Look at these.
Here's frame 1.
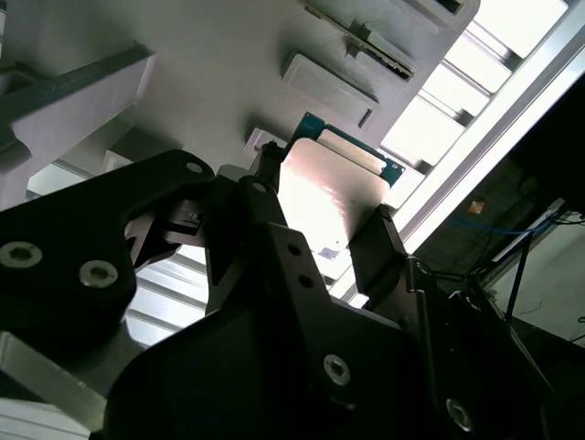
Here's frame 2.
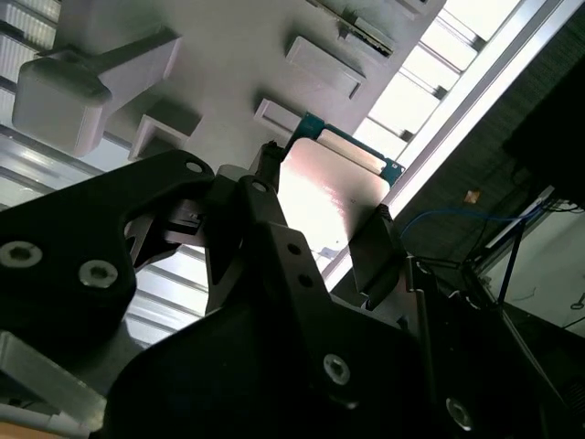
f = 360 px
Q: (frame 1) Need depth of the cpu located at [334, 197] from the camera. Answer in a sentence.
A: The scene depth at the cpu located at [334, 197] is 14.8cm.
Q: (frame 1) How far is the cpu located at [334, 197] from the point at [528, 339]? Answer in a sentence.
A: The 3D distance between the cpu located at [334, 197] and the point at [528, 339] comes to 174.1cm.
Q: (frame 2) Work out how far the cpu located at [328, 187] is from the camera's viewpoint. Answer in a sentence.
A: The cpu located at [328, 187] is at a depth of 15.1cm.
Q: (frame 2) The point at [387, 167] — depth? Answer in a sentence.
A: The z-distance from the camera to the point at [387, 167] is 15.6cm.
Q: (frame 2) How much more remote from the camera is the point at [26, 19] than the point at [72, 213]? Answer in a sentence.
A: The range offset of the point at [26, 19] beyond the point at [72, 213] is 16.4cm.
